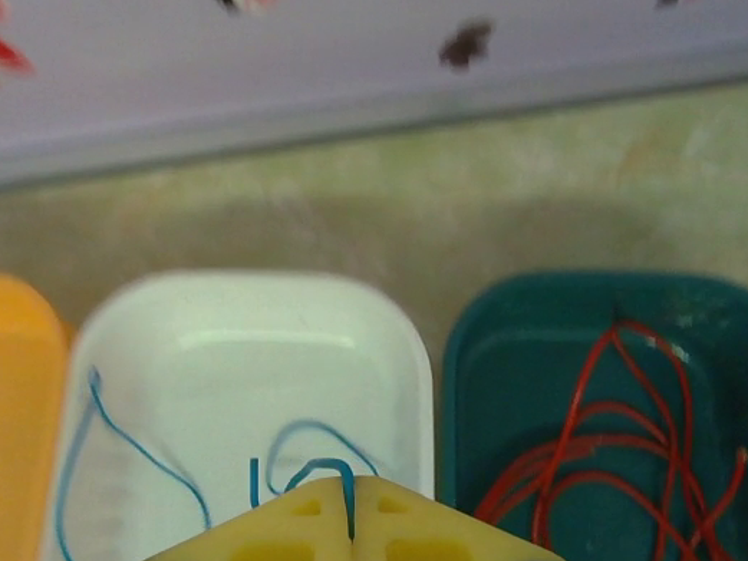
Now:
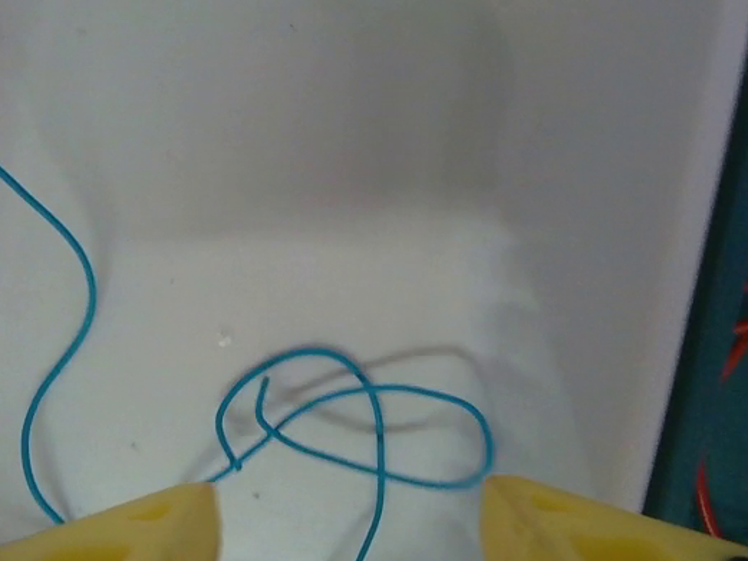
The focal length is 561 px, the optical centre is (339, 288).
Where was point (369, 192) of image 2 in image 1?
[323, 451]
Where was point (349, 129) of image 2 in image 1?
[309, 422]
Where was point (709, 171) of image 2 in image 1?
[426, 433]
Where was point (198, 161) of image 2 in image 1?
[238, 449]
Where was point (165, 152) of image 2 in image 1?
[222, 447]
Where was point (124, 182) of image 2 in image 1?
[203, 465]
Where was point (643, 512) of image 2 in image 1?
on the gripper
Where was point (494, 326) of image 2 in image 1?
hidden
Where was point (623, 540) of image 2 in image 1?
on the gripper
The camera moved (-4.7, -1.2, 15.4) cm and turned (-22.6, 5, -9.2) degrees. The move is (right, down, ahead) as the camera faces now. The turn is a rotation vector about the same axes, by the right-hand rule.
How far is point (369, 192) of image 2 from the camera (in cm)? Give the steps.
Match in image 1: (323, 451)
Lens distortion: small
With the camera's turn undone = (323, 451) rotated by (22.6, -5, 9.2) degrees = (267, 218)
Disparity in x = 267 − 369 = -102 px
Pixels from centre = 267 − 339 = -72 px
Depth = (focal length × move right − pixels from centre × move ahead) ÷ disparity = (561 × (-4.7) − (-72) × 15.4) ÷ (-102) = (-2636.7 − (-1108.8)) ÷ (-102) = -1527.9 ÷ (-102) = 15.0 cm
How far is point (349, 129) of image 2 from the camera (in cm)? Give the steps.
Match in image 1: (309, 422)
Lens distortion: small
With the camera's turn undone = (309, 422) rotated by (22.6, -5, 9.2) degrees = (257, 188)
Disparity in x = 257 − 349 = -92 px
Pixels from centre = 257 − 339 = -82 px
Depth = (focal length × move right − pixels from centre × move ahead) ÷ disparity = (561 × (-4.7) − (-82) × 15.4) ÷ (-92) = (-2636.7 − (-1262.8)) ÷ (-92) = -1373.9 ÷ (-92) = 14.9 cm
